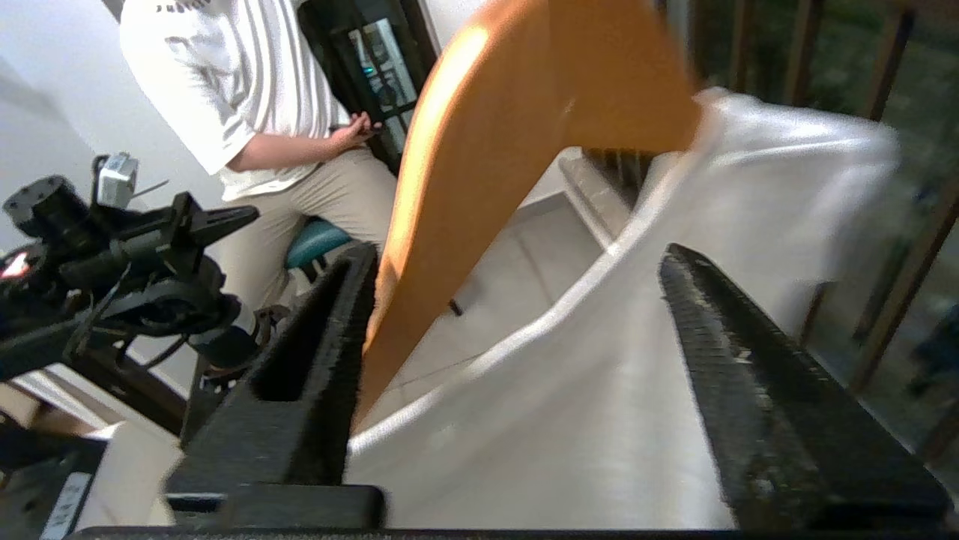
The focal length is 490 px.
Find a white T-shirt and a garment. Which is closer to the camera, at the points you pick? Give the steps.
White T-shirt: at (228, 73), depth ≈ 116.3 cm
Garment: at (345, 193), depth ≈ 129.9 cm
Depths: 116.3 < 129.9
Answer: white T-shirt
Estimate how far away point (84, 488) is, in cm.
30.2
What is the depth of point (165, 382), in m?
1.472
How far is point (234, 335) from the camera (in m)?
0.624
